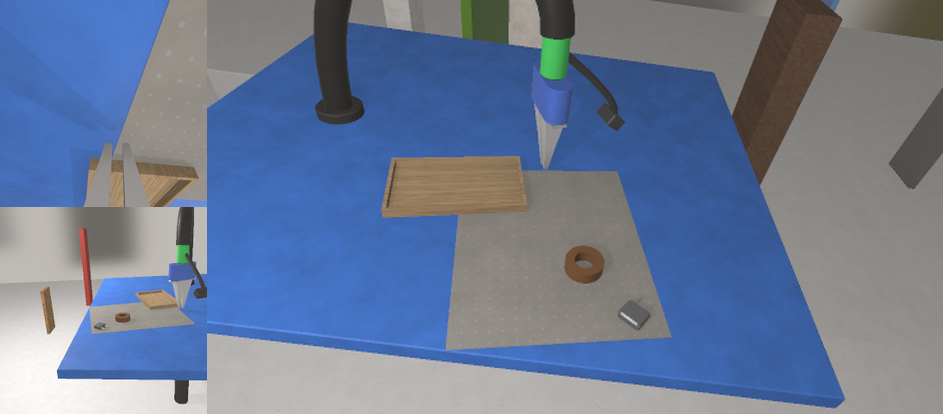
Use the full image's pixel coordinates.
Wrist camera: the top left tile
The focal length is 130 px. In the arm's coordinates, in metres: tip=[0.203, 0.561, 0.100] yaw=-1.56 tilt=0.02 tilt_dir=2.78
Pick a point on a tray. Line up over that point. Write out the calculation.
Tray: pixel (152, 186)
Spot straight below the gripper: (117, 137)
Error right in the image ≈ 0.058 m
Error up in the image ≈ -0.120 m
Image right, in the arm's axes = (cos(yaw), sin(yaw)) = (cos(-1.56), sin(-1.56)) = (0.011, -1.000)
Image up, in the arm's axes = (-sin(yaw), cos(yaw)) = (1.000, 0.011)
Move = error right × image right + error up × image up = 0.058 × (0.011, -1.000) + (-0.120) × (1.000, 0.011) = (-0.119, -0.059) m
Goal = tip + move = (0.203, 0.561) + (-0.119, -0.059) = (0.084, 0.502) m
Distance to move = √((-0.119)² + (-0.059)²) = 0.133 m
Lined up already (within 0.02 m)? 0.133 ≥ 0.02, so no
